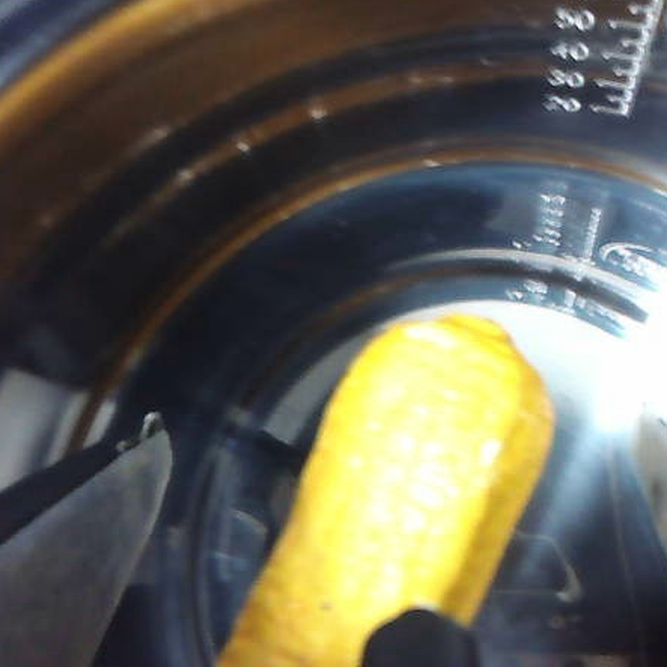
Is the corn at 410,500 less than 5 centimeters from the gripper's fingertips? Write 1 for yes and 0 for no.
1
